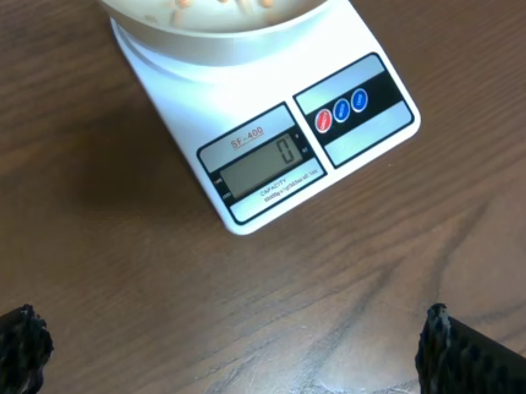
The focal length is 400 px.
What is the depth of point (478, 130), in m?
0.282
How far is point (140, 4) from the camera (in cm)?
24.1
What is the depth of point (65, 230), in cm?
25.7
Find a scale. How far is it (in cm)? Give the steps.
Location: (297, 146)
Edge pixels: (172, 134), (363, 22)
Size in the image = √((363 − 172)² + (134 − 22)²) = 221 px
Physical size ≈ 15.1 cm
Depth = focal length × physical size ÷ size in the image = 400 × 15.1 ÷ 221 = 27.3 cm
